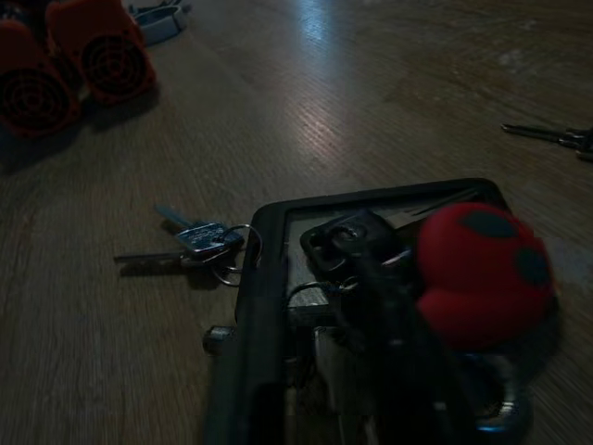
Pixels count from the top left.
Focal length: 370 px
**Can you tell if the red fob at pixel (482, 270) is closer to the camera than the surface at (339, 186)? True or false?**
true

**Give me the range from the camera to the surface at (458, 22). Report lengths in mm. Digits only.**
320

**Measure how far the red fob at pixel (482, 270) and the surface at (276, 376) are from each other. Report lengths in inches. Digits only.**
3.1

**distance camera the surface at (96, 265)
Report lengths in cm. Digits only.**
18.9

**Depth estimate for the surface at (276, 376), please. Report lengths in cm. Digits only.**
6.8

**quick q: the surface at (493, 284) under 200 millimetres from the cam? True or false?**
true

